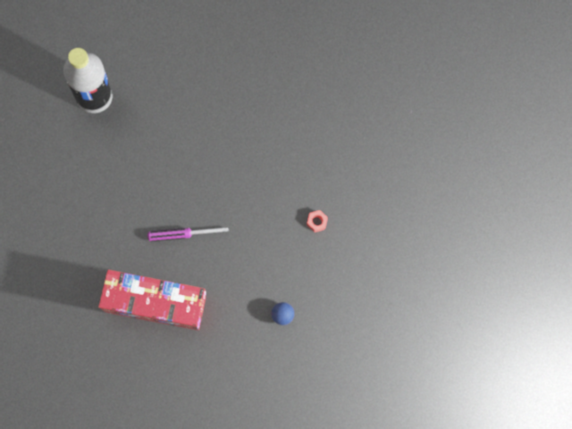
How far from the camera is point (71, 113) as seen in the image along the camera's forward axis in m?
1.45

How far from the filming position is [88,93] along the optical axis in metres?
1.36

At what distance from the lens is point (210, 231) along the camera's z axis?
1.42m

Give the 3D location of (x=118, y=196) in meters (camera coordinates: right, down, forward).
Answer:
(-0.300, -0.033, 1.427)

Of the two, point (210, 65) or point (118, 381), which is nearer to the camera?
point (118, 381)

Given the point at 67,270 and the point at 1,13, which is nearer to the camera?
the point at 67,270

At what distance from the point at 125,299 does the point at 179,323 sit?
95mm

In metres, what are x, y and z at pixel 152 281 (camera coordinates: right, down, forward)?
(-0.219, 0.111, 1.307)

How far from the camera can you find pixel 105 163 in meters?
1.44

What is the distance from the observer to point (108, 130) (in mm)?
1451

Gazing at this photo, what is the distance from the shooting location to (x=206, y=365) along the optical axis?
1375 millimetres

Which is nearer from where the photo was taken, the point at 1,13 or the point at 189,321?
the point at 189,321

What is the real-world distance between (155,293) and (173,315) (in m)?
0.05

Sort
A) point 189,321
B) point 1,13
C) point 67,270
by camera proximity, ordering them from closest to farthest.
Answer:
point 189,321, point 67,270, point 1,13

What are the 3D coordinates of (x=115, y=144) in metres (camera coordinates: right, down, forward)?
(-0.309, -0.127, 1.447)

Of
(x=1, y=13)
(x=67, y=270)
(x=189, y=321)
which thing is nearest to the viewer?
(x=189, y=321)

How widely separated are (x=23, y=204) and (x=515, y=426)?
37.39 inches

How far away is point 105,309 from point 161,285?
0.10m

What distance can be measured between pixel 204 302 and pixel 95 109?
15.79 inches

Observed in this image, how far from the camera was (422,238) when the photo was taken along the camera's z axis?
1459 mm

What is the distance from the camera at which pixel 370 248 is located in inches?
56.92

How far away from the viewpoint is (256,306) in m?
1.41

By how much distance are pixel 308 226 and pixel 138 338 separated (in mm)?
358
